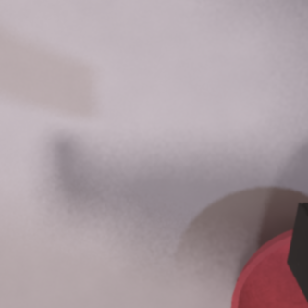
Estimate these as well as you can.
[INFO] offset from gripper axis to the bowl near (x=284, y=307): 74 millimeters to the right; 88 millimeters down
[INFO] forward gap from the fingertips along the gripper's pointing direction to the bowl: 62 millimeters
